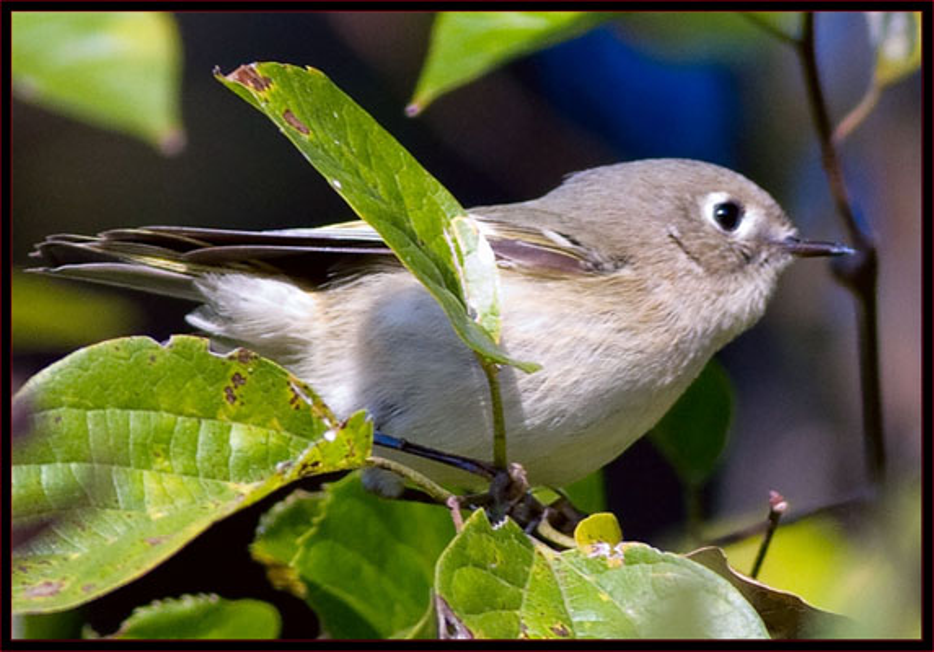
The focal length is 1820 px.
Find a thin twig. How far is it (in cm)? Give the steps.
Pixel: (851, 266)
Edges: (809, 12), (884, 481)
Size in the image = sqrt((884 - 809)**2 + (481 - 12)**2) = 475 px
True size ~ 6.7 cm
Distance = focal length * true size / size in the image = 1820 * 6.7 / 475 = 25.7 cm
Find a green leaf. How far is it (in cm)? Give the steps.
Pixel: (154, 457)
Edges: (13, 522), (310, 388)
Size in the image = sqrt((310 - 13)**2 + (522 - 388)**2) = 326 px
True size ~ 3.6 cm
Distance = focal length * true size / size in the image = 1820 * 3.6 / 326 = 20.1 cm
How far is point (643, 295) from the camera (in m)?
0.277
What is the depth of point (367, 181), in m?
0.206
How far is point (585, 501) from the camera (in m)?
0.270
